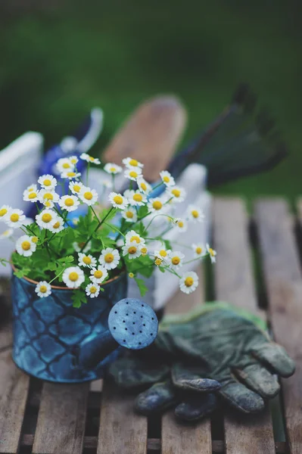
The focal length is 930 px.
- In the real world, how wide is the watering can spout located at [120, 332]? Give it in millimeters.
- Close to 40 mm.
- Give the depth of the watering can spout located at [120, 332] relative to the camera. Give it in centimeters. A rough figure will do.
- Maybe 87 cm.
